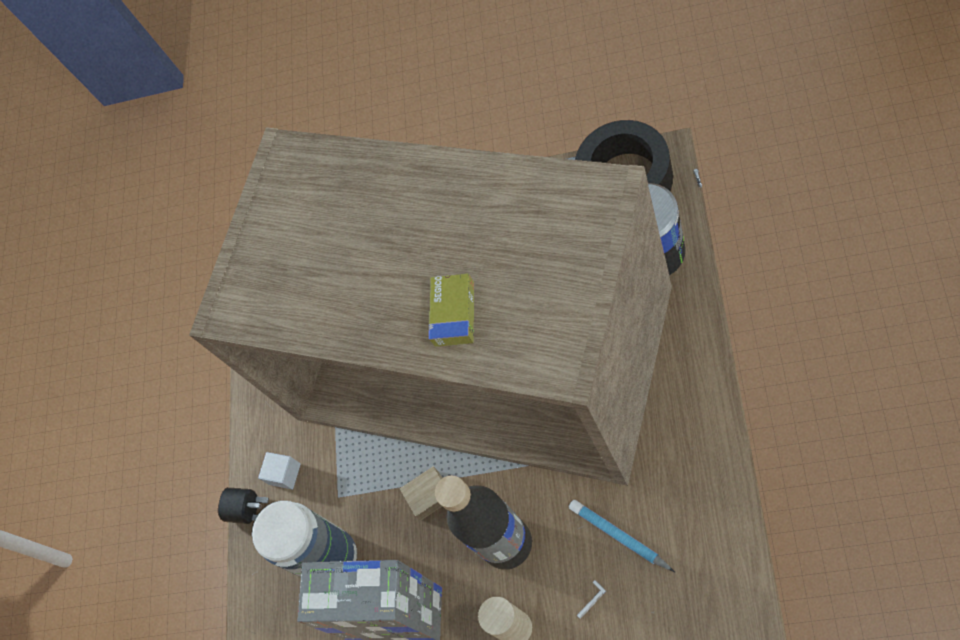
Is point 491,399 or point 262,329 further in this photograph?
point 491,399

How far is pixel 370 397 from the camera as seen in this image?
1.349 m

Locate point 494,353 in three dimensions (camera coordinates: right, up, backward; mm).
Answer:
(13, -31, -1036)

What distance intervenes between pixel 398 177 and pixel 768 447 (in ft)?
3.637

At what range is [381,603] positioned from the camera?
3.593 ft

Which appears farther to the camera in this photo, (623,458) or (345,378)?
(345,378)

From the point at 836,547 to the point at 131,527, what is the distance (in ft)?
4.445

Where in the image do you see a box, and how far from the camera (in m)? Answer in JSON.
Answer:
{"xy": [369, 600], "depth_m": 1.099}

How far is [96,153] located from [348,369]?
5.135ft

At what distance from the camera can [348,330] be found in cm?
108.5

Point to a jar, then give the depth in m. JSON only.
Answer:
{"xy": [299, 537], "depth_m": 1.159}

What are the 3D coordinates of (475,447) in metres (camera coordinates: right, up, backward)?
(-0.005, -0.147, -1.290)

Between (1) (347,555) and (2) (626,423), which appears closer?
(2) (626,423)

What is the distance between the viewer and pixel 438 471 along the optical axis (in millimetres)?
1304

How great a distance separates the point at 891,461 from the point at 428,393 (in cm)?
99.2

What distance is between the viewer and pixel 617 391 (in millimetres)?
1112

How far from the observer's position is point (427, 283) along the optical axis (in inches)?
42.64

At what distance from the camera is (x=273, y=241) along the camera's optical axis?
3.765ft

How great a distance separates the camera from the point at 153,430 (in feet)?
7.635
